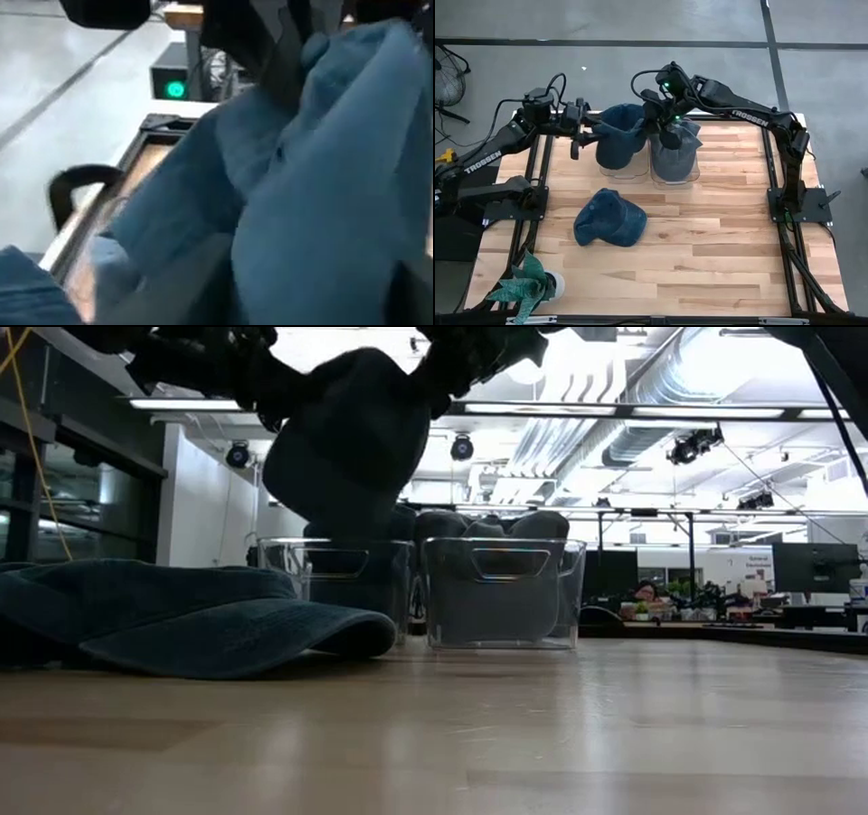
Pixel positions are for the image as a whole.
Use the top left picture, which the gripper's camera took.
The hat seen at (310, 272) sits 2 centimeters from the gripper's fingertips.
